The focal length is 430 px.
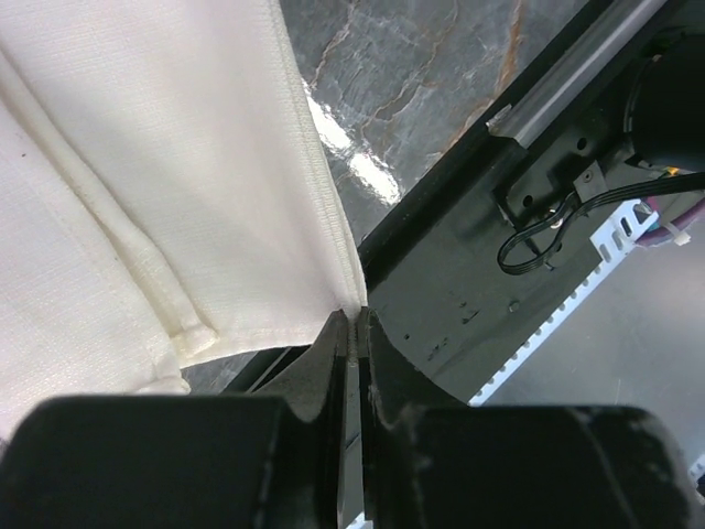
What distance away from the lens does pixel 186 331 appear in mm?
180

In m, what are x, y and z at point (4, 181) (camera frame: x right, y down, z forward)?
(-0.118, -0.028, 0.143)

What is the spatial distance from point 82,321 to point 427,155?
160 millimetres

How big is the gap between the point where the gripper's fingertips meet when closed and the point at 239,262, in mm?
55

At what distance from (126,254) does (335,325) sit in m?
0.09

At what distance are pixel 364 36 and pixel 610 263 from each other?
0.701 ft

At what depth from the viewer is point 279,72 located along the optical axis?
131 millimetres

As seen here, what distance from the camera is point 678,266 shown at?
31.0 cm

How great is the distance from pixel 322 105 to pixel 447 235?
0.300 ft

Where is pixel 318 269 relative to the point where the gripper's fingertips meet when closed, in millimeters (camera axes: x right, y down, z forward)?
(-13, -17, 7)

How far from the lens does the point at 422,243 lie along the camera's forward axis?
218 millimetres

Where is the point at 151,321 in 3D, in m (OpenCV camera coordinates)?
(-0.083, 0.022, 0.172)

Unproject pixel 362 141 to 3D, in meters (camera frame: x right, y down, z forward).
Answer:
(0.002, -0.054, 0.186)

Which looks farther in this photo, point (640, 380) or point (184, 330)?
point (640, 380)

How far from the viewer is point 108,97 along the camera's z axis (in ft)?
0.48

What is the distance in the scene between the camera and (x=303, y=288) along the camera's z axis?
0.17 m

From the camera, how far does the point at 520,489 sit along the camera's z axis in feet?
0.10

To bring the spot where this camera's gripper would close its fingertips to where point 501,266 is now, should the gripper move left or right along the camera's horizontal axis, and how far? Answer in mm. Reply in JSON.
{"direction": "right", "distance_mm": 74}

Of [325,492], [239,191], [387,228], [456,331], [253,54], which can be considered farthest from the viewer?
[456,331]

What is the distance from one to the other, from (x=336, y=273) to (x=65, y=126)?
105 mm

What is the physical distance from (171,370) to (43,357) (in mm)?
47

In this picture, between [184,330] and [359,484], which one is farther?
[359,484]

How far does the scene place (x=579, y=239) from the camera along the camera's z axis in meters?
0.25

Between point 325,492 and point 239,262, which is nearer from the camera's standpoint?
point 325,492

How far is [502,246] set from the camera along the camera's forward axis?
22.1 cm

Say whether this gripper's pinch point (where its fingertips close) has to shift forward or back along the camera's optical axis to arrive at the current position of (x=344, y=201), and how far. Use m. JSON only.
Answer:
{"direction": "forward", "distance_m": 0.044}

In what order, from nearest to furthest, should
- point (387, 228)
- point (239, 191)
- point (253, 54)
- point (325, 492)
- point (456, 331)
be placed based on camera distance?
point (325, 492) → point (253, 54) → point (239, 191) → point (387, 228) → point (456, 331)
